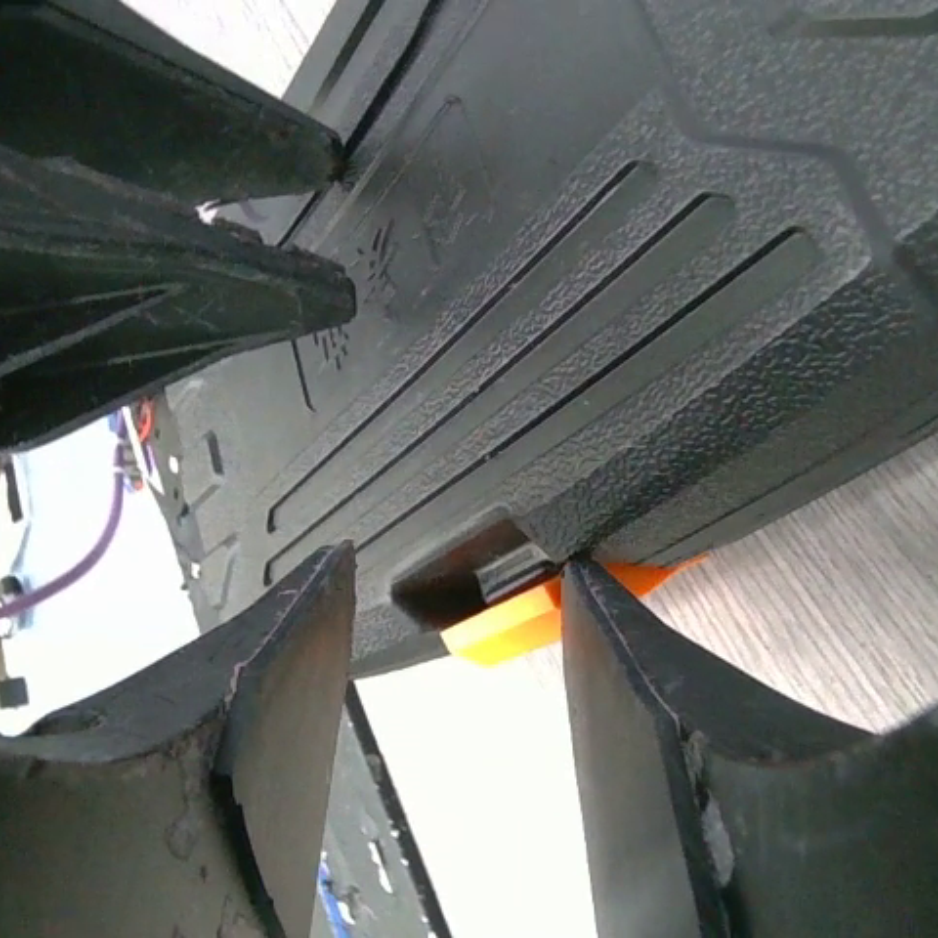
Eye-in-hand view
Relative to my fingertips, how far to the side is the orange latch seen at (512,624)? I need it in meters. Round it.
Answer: 0.01 m to the right.
